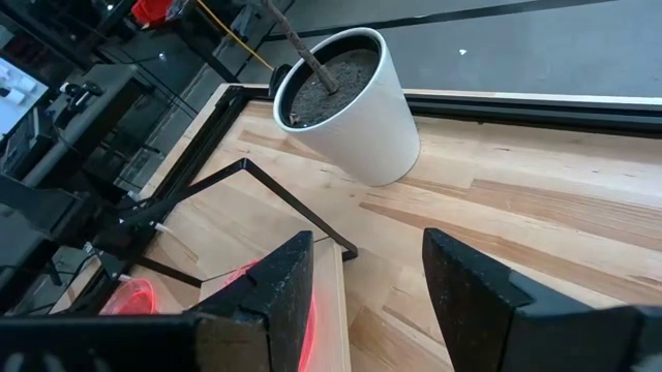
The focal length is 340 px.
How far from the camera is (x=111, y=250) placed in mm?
597

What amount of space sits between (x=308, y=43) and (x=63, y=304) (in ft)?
8.792

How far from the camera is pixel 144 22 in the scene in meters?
2.499

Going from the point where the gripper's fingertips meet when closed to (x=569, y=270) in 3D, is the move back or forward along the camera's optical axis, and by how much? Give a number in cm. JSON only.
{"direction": "forward", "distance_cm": 15.1}

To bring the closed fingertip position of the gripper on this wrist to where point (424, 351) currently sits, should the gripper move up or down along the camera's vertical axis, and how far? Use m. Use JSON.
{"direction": "down", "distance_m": 0.123}

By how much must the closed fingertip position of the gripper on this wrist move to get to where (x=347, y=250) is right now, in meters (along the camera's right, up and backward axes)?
(0.001, -0.053, -0.270)

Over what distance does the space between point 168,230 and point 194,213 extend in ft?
0.222

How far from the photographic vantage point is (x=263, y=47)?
3289 millimetres

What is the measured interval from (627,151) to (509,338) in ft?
1.028

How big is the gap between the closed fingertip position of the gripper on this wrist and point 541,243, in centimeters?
23.7

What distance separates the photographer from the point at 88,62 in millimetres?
1213

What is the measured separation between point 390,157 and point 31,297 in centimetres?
95.5

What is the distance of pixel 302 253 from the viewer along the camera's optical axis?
85mm

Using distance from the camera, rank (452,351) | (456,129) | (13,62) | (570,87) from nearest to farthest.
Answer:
(452,351) < (456,129) < (570,87) < (13,62)

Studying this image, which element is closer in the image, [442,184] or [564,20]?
[442,184]

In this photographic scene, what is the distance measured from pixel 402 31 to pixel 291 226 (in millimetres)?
2035

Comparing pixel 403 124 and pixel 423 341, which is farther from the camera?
pixel 403 124

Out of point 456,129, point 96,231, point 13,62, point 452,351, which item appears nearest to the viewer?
point 452,351

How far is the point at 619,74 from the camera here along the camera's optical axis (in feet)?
4.060

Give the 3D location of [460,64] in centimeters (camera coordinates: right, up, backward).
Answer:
(63.3, 62.9, -170.2)

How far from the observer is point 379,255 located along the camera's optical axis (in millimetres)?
358

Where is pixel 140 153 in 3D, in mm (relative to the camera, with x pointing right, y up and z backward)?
(-2011, 350, -3398)

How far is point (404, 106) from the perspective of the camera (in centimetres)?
35.3

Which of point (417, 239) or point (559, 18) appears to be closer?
point (417, 239)

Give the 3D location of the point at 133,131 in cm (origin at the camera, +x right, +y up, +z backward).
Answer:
(-207.0, 57.1, -338.8)

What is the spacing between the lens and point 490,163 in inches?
13.51

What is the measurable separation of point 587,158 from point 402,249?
18.6cm
